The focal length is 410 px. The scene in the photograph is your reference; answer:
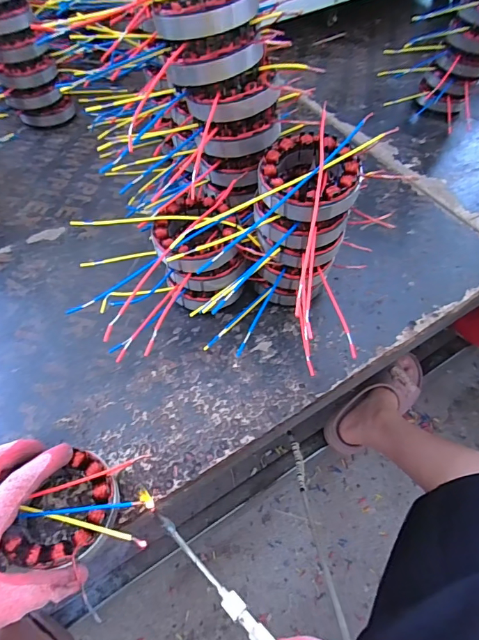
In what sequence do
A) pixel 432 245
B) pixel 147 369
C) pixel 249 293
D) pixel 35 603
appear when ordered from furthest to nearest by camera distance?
1. pixel 432 245
2. pixel 249 293
3. pixel 147 369
4. pixel 35 603

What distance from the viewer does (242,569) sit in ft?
2.61

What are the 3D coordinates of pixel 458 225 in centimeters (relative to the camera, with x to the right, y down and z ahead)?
(29.0, -12.5, 54.4)

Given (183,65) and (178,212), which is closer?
(183,65)

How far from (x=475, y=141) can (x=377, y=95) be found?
0.19 m

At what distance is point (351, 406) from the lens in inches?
29.63

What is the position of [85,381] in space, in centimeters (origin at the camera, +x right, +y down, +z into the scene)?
(-15.3, 6.1, 40.9)

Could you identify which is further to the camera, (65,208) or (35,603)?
(65,208)

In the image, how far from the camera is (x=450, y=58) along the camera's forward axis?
0.65m

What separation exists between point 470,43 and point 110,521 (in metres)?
0.76

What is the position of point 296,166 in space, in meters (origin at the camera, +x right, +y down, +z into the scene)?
(0.052, -0.142, 0.379)

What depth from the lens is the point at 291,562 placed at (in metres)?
0.80

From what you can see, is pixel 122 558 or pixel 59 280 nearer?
pixel 59 280

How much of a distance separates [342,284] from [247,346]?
0.476 feet

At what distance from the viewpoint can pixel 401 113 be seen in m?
0.73

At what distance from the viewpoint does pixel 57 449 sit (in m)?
0.32

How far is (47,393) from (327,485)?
0.67 meters

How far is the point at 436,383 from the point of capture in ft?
3.31

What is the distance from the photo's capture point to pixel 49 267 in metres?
0.49

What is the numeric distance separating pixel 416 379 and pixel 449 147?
418 mm

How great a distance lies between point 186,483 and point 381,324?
10.34 inches

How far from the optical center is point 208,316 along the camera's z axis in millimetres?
457

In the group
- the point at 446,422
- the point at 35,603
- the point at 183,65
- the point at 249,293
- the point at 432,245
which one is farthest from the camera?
the point at 446,422
